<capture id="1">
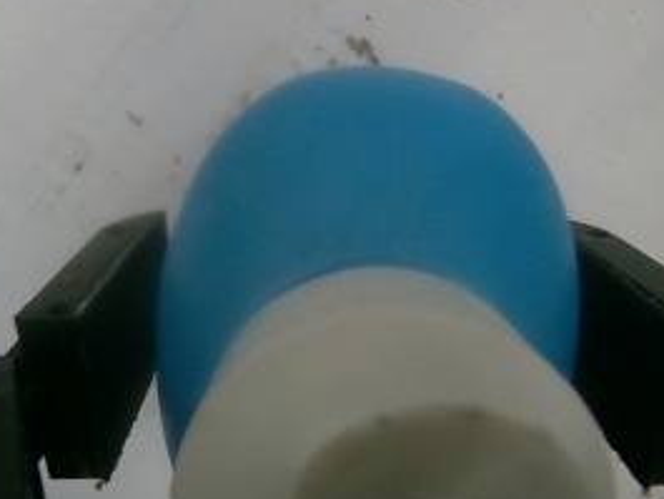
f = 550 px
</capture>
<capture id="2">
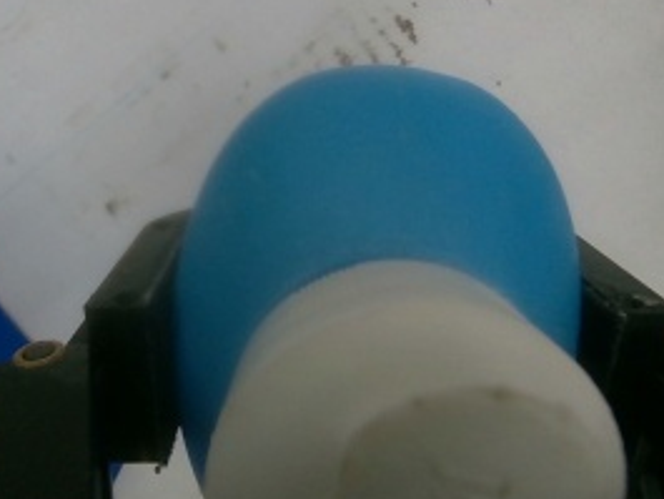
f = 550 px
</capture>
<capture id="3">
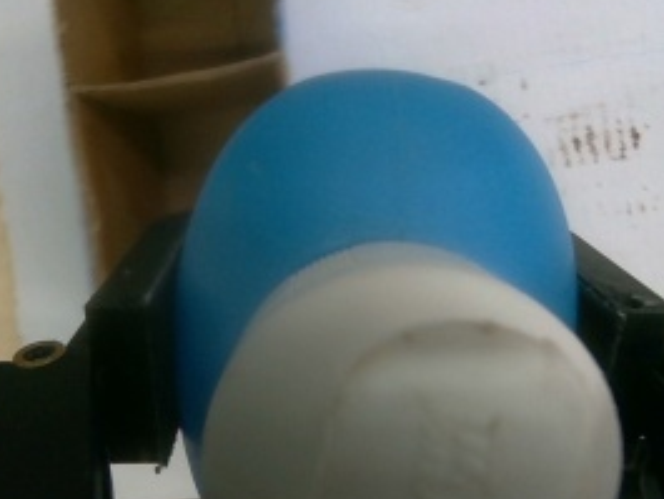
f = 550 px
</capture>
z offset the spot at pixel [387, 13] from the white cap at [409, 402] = 34.4 cm
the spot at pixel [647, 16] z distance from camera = 41.3 cm
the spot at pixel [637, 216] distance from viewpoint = 43.2 cm
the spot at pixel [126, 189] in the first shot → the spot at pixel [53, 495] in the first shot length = 15.2 cm
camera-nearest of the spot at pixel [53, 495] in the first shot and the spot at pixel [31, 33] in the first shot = the spot at pixel [31, 33] in the first shot
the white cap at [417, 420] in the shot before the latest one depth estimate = 5.1 cm
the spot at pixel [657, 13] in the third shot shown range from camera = 41.4 cm
